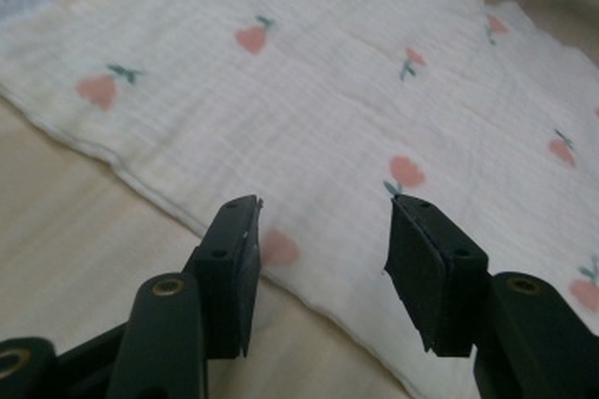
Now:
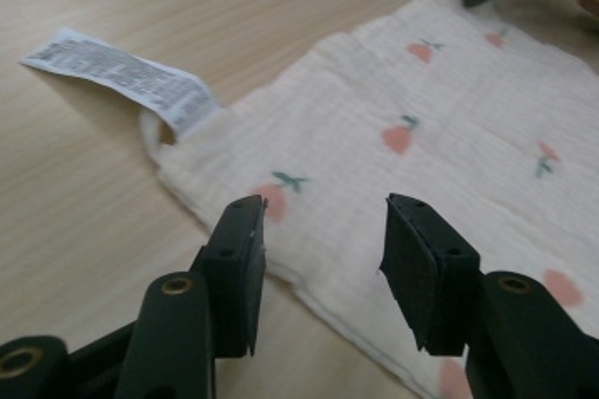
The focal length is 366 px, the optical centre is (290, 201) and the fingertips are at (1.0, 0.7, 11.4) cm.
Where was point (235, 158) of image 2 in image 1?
[66, 52]
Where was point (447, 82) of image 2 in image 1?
out of view
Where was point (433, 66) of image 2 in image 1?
out of view
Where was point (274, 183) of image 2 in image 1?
[107, 74]
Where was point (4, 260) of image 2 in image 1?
out of view
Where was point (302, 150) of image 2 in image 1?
[146, 46]
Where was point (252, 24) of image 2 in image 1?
out of view
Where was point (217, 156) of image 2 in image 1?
[43, 48]
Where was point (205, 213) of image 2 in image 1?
[20, 99]
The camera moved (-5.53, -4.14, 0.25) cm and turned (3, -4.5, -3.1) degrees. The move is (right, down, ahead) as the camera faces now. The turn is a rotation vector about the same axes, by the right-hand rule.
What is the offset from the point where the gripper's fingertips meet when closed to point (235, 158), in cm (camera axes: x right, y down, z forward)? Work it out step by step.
Match in image 1: (66, 52)
Lens distortion: small
With the camera's turn undone = (66, 52) rotated by (-3, 4.5, 3.1) degrees = (115, 69)
Parallax in x = 115 - 235 = -120 px
Pixels from centre = 115 - 290 = -175 px
Depth = (focal length * move right - pixels from centre * move ahead) / parallax = (366 * (-5.53) - (-175) * 0.25) / (-120) = (-2023.98 - (-43.75)) / (-120) = -1980.23 / (-120) = 16.5 cm
Right of the camera = (x - centre x) * depth / focal length = (235 - 290) * 16.5 / 366 = -2.5 cm
Down from the camera = (y - centre y) * depth / focal length = (158 - 201) * 16.5 / 366 = -1.9 cm
Offset = (right, down, depth) - fingertips = (-2.5, -1.9, 16.5) - (1.0, 0.7, 11.4) = (-3.5, -2.6, 5.1) cm
Would the fingertips close on that exact spot? no
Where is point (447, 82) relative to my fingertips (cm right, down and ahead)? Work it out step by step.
Match in image 1: out of view, so can't triangulate
Estimated depth ~ 22.3 cm
Right of the camera = (x - centre x) * depth / focal length = (447 - 290) * 22.3 / 366 = 9.6 cm
Down from the camera = (y - centre y) * depth / focal length = (82 - 201) * 22.3 / 366 = -7.3 cm
Offset = (right, down, depth) - fingertips = (9.6, -7.3, 22.3) - (1.0, 0.7, 11.4) = (8.6, -8.0, 10.9) cm
Would the fingertips close on that exact spot? no
